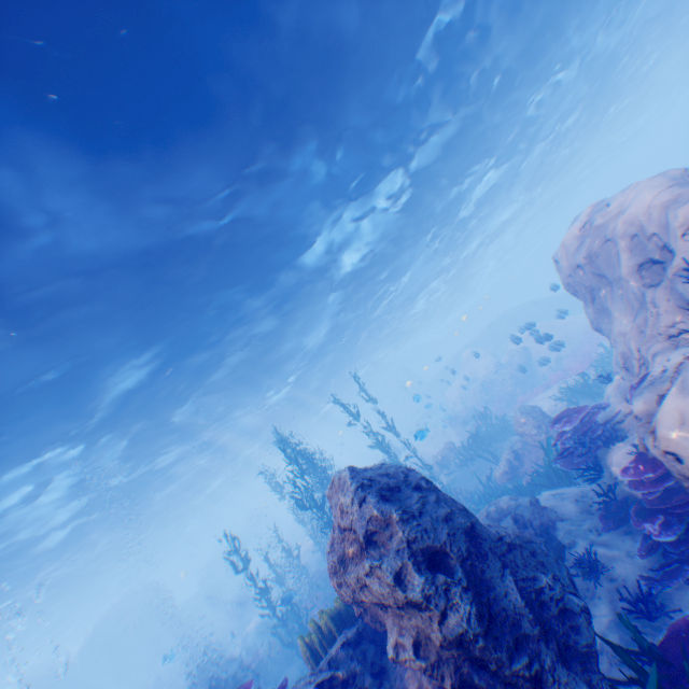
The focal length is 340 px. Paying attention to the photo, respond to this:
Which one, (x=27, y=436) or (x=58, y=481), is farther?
(x=58, y=481)

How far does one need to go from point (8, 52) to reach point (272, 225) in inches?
295

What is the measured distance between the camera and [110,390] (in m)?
13.2

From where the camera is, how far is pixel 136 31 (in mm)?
6148

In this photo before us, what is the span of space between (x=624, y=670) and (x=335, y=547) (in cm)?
415

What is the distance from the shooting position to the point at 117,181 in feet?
25.6

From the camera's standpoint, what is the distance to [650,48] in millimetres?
25344

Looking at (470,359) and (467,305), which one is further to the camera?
(467,305)

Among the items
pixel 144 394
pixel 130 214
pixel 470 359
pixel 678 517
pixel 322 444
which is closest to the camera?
pixel 678 517

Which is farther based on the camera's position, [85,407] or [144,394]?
[144,394]

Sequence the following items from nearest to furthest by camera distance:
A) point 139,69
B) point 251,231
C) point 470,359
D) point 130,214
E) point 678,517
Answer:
point 678,517
point 139,69
point 130,214
point 251,231
point 470,359

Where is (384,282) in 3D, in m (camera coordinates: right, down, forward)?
(2.90, -4.45, 24.78)

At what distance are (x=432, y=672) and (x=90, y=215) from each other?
10475 millimetres

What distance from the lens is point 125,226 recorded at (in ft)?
28.6

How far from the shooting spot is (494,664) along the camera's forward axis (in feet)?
12.2

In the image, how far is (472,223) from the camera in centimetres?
2812

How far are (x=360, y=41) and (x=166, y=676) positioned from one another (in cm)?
4558

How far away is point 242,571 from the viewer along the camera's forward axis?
12.9m

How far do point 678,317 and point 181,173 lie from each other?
11567mm

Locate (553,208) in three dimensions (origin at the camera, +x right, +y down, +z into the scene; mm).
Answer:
(29555, -19222, 48625)

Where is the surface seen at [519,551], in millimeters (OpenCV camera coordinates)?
(2503, 2966, 4930)

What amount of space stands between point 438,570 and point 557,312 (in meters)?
14.8

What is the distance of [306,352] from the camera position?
81.3 ft
